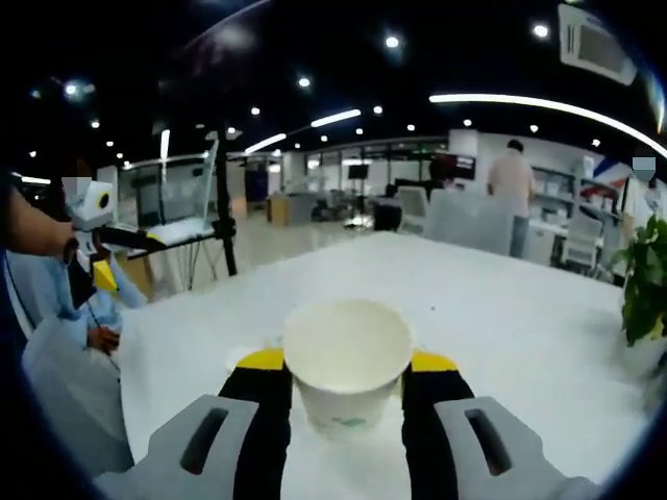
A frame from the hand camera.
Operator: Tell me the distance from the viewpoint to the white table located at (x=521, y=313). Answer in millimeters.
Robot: 385
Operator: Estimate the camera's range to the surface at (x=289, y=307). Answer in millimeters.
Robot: 456
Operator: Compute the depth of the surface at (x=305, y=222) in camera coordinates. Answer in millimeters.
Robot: 5585
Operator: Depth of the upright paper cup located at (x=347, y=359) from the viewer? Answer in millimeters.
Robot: 84
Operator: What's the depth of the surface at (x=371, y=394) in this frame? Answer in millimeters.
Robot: 73
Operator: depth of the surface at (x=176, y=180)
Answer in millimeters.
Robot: 4599
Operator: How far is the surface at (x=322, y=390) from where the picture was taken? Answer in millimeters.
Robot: 70
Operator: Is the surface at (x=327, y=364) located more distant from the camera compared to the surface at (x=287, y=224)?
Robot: No
